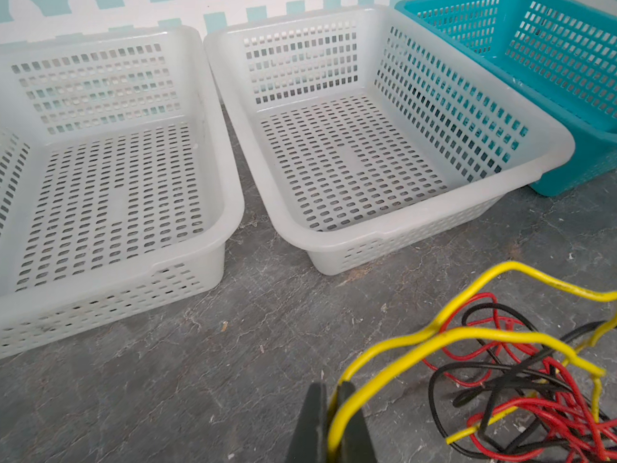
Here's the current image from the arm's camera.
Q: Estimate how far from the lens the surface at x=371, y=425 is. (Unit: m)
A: Around 0.234 meters.
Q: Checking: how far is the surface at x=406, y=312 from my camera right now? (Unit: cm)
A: It's about 28.3 centimeters away.
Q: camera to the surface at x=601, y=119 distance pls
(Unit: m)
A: It's 0.433 meters away.
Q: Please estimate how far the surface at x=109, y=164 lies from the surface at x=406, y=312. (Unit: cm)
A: They're about 38.2 centimeters apart.
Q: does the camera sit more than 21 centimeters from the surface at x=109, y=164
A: yes
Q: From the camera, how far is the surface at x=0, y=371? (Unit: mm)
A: It's roughly 271 millimeters from the lens.
